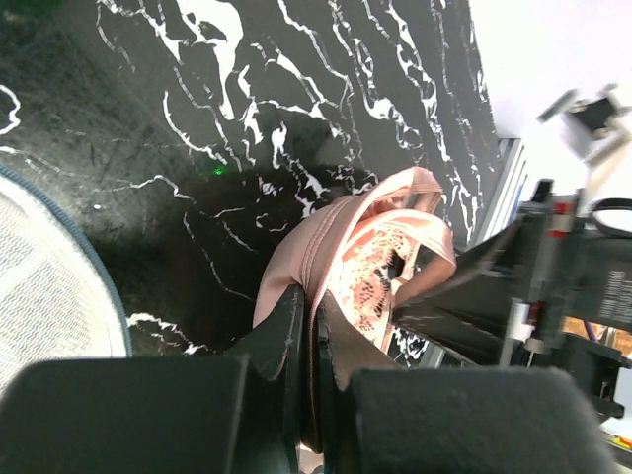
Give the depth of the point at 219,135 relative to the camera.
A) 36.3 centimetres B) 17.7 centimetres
B
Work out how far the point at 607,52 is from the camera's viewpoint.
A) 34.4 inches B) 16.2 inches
B
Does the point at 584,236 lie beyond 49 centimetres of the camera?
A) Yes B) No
B
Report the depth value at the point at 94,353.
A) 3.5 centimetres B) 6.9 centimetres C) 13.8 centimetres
C
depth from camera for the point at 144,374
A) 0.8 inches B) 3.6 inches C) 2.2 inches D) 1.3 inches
D
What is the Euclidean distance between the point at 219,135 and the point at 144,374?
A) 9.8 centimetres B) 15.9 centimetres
B
